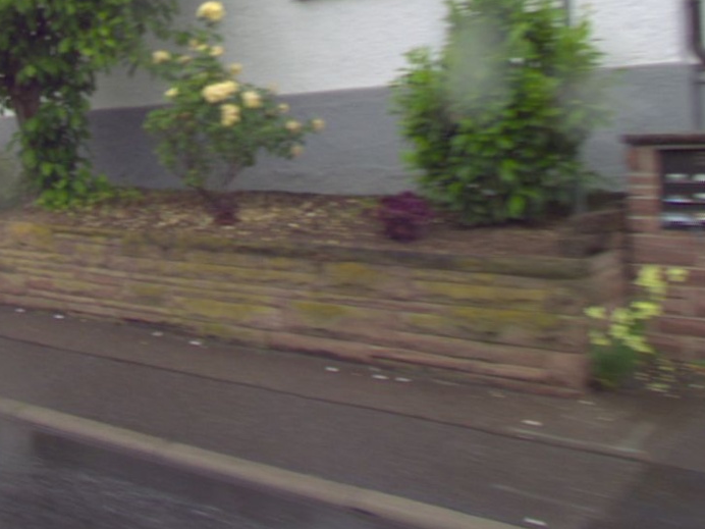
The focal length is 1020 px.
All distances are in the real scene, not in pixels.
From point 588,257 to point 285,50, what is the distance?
12.4ft

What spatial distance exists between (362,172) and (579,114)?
7.84ft

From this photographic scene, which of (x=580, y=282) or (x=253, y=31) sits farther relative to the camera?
(x=253, y=31)

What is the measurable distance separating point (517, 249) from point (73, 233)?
315 centimetres

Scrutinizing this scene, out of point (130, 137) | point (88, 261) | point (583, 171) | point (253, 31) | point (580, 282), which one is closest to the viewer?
point (580, 282)

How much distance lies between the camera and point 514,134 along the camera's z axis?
6.19 meters

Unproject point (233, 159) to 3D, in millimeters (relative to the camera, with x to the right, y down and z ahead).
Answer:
(-841, -720, 7348)

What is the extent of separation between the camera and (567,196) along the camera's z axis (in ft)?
21.3

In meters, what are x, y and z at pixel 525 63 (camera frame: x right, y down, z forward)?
(0.97, -1.13, 6.20)

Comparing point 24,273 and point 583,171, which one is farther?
point 24,273

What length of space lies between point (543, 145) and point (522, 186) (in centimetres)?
26

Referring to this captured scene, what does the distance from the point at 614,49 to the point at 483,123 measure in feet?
3.07

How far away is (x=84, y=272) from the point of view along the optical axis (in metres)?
7.18

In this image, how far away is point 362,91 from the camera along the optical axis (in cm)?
830

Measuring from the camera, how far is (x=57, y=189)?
8.32 meters

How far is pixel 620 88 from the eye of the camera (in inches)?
254

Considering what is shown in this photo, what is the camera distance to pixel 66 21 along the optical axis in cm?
766

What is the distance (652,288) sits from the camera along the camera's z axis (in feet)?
20.2

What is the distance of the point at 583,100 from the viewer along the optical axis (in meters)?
6.24

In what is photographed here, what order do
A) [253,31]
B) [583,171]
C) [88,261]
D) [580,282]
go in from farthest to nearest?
[253,31]
[88,261]
[583,171]
[580,282]

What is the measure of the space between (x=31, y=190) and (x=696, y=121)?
4.99m

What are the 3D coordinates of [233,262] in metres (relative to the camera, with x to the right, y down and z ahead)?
(-0.75, 0.00, 6.53)

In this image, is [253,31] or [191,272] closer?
[191,272]
